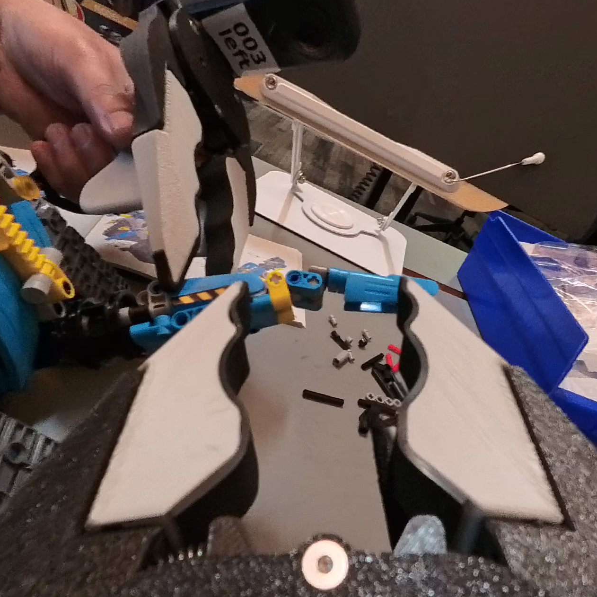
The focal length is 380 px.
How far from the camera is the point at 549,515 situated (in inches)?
2.18

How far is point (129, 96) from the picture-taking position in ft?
0.649

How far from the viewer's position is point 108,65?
0.208 m

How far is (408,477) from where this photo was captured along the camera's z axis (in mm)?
68

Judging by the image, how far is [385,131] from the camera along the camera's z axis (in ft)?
1.232

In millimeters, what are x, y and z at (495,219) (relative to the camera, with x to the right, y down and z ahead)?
(259, -101, 477)

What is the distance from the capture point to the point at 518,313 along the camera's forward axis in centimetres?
37.1

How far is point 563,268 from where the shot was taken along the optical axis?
1.451 ft

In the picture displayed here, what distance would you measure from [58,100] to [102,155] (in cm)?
3.7

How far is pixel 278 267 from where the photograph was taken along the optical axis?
0.386m

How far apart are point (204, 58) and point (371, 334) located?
245 millimetres

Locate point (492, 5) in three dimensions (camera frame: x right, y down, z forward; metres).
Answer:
(0.178, -0.263, 0.345)

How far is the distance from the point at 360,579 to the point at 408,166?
14.69 inches

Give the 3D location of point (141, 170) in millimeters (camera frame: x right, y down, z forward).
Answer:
(-62, -51, 165)

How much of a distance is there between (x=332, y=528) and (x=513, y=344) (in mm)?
269

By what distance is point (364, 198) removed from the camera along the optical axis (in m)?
2.215
